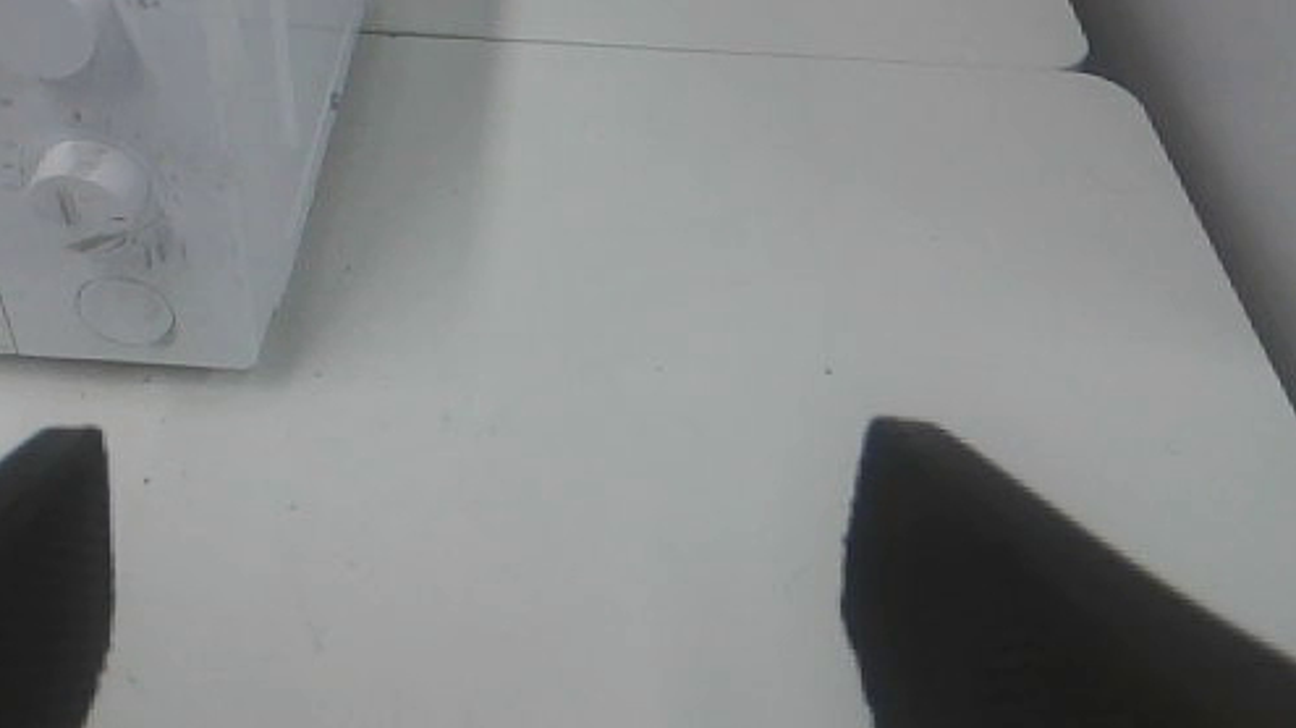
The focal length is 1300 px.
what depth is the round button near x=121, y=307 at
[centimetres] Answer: roughly 47.9 centimetres
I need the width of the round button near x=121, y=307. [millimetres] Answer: roughly 35 millimetres
